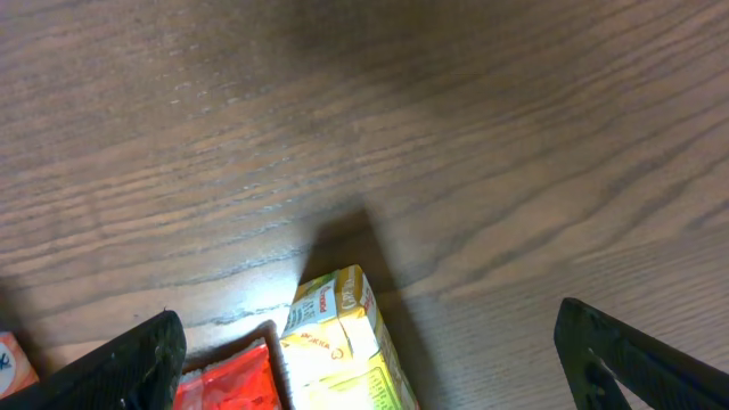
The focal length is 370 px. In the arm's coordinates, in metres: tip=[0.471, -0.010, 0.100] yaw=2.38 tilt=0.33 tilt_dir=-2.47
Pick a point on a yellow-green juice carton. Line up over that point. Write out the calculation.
Yellow-green juice carton: at (341, 330)
Where the gripper would land: (352, 248)
Gap right in the picture ~ -0.005 m
Gap up in the picture ~ -0.022 m
Picture right, in the arm's axes = (cos(yaw), sin(yaw)) = (cos(2.38), sin(2.38)) = (-0.724, 0.690)
Picture up, in the arm's axes = (-sin(yaw), cos(yaw)) = (-0.690, -0.724)
Move = gap right * picture right + gap up * picture up = -0.005 * (-0.724, 0.690) + (-0.022) * (-0.690, -0.724) = (0.019, 0.012) m
Goal = tip + move = (0.471, -0.010) + (0.019, 0.012) = (0.490, 0.002) m
Length of the move = sqrt(0.019**2 + 0.012**2) = 0.022 m
Lined up already (within 0.02 m)? 0.022 >= 0.02, so no
